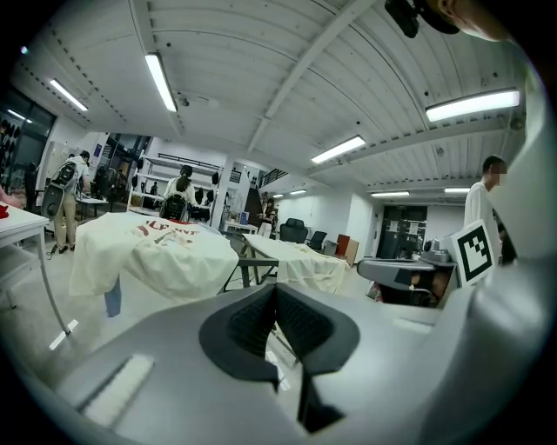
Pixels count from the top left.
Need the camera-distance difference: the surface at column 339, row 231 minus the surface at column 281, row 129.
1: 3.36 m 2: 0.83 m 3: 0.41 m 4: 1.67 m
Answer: 4
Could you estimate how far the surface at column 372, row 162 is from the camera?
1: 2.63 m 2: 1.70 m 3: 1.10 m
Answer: 1
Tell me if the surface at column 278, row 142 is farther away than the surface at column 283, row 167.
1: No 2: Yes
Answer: 1
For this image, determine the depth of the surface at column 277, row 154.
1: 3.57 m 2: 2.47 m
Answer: 1
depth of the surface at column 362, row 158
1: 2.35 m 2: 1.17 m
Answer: 1
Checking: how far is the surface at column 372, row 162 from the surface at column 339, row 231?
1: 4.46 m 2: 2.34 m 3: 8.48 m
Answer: 2
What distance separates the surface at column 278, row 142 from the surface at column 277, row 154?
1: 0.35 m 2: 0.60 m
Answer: 2
